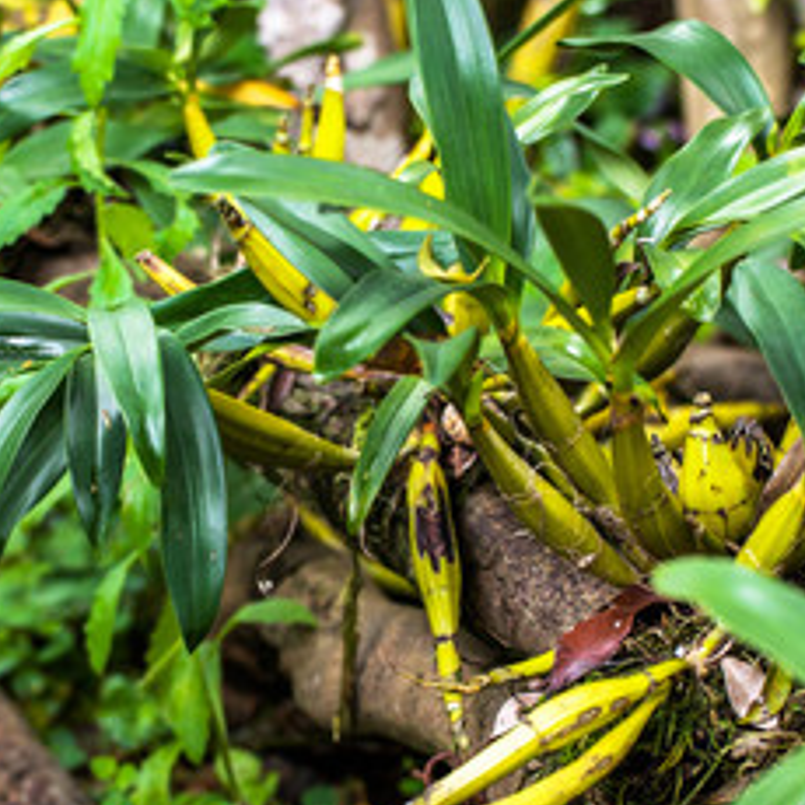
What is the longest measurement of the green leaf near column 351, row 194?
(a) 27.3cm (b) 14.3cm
(b)
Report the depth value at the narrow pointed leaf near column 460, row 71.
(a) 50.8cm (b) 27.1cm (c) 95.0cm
(a)
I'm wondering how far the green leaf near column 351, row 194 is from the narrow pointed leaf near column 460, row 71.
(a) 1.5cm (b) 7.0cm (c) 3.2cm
(b)
